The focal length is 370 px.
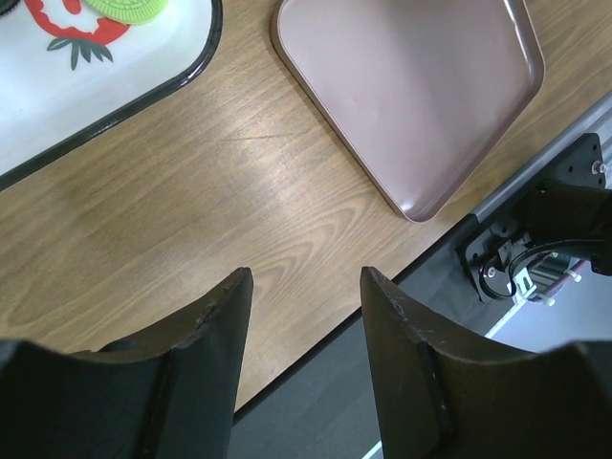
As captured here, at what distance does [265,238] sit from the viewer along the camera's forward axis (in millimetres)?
249

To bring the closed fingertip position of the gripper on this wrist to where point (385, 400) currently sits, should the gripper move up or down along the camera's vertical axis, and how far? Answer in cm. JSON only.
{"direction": "down", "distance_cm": 2.9}

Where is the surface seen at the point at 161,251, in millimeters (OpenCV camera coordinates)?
(-88, 11, 221)

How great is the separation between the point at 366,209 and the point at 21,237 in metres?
0.212

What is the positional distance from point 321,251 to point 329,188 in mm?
45

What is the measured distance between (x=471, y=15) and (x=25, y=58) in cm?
29.3

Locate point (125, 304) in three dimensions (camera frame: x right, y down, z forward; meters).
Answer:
(-0.108, 0.043, 0.219)

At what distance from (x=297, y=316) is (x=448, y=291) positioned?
14.5 centimetres

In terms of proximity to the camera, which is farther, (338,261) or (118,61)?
(338,261)

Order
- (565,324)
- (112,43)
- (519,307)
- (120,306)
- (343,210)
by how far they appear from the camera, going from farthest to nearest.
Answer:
(565,324) → (519,307) → (343,210) → (120,306) → (112,43)

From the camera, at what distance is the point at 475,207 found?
0.331 m

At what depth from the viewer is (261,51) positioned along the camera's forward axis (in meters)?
0.222

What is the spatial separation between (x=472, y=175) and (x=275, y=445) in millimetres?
273

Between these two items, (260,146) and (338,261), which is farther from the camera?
(338,261)

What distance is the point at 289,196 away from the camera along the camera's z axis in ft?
0.821

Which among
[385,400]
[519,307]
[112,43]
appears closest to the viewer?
[385,400]

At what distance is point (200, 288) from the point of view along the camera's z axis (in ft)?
0.777

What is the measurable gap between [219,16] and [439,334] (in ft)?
0.615

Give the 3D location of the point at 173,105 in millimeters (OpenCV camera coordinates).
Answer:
(-76, -71, 208)

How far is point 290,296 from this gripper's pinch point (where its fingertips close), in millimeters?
121

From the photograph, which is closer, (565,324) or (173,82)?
(173,82)

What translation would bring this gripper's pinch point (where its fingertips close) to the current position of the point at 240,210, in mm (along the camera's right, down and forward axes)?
(-42, -31, 88)

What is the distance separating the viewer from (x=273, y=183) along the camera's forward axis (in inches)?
9.57

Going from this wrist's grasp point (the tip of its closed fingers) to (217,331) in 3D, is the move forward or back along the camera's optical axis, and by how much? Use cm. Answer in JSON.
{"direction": "back", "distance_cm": 5.1}

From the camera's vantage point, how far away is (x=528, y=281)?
1.267ft

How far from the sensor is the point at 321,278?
0.275 meters

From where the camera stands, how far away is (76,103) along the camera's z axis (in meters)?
0.184
